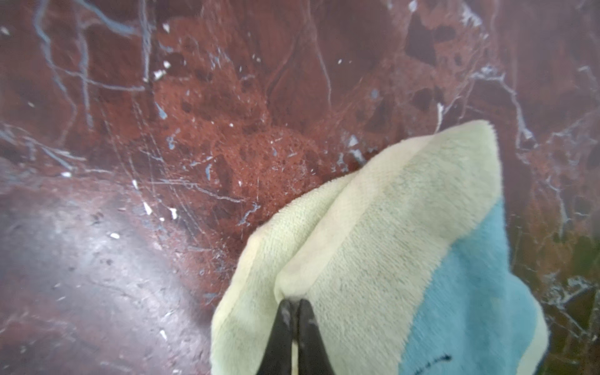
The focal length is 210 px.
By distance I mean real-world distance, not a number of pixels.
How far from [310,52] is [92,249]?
0.139 metres

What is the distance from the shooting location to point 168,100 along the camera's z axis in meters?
0.099

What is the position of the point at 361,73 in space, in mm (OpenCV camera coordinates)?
(40, -63, 124)

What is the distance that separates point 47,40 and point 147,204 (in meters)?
0.073

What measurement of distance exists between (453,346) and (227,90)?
0.161m

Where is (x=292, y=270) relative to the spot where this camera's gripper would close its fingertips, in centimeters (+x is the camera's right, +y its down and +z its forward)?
(0.1, -1.4, 0.7)

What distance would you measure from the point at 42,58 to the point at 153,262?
0.302 feet

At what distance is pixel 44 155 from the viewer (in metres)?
0.088

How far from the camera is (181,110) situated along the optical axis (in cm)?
10.1

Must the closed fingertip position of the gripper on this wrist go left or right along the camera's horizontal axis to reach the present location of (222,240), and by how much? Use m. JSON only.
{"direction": "left", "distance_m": 0.034}

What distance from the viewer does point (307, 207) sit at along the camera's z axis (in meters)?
0.111

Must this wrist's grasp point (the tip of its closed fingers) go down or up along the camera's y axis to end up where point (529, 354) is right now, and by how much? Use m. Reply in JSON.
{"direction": "down", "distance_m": 0.055}

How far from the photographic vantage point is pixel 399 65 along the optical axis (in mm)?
130

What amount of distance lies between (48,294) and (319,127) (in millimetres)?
144

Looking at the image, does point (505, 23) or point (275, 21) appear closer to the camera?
point (275, 21)

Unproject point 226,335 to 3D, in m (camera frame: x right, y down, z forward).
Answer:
(-0.031, 0.066, 0.101)

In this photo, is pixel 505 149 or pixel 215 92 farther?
pixel 505 149

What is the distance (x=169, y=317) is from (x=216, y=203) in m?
0.056

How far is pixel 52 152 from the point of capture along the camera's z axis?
89mm

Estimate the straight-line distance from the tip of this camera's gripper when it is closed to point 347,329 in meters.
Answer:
0.028

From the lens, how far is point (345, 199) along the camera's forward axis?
0.352ft

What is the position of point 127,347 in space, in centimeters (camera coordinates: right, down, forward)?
(-7.7, 7.0, 9.9)

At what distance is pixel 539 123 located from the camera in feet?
0.541

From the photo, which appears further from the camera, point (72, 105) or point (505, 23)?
point (505, 23)

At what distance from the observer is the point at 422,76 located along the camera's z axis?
135 mm
